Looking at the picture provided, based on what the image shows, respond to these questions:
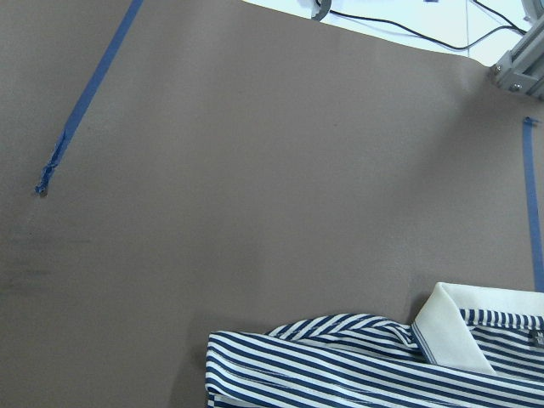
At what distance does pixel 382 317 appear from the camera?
289 millimetres

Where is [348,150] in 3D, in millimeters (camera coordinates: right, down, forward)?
(67, -49, 348)

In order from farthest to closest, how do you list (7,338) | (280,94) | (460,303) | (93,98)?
(280,94) > (93,98) > (460,303) > (7,338)

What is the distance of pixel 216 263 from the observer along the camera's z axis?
0.288m

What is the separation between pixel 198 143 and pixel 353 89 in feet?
0.521

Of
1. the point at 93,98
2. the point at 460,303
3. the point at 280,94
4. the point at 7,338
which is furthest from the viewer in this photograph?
the point at 280,94

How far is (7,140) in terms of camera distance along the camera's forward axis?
305mm

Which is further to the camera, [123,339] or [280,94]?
[280,94]

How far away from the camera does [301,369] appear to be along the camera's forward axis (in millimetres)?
258

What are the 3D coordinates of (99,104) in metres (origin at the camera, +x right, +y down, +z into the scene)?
(-0.144, -0.085, 0.331)

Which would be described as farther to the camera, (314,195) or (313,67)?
(313,67)

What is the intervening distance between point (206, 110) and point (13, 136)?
0.501ft

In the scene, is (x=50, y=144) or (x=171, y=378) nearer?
(x=171, y=378)

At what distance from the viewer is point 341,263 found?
11.91 inches

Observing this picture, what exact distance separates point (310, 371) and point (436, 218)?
16.6 cm

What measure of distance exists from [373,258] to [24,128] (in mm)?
293

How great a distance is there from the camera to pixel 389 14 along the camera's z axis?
0.598m

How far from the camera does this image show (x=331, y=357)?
26.4 centimetres

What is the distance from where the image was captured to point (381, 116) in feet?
1.211

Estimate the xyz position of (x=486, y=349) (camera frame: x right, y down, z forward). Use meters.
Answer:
(0.157, 0.105, 0.288)

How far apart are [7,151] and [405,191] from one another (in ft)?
1.049

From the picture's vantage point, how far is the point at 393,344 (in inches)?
11.02

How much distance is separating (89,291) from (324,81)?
27.1cm
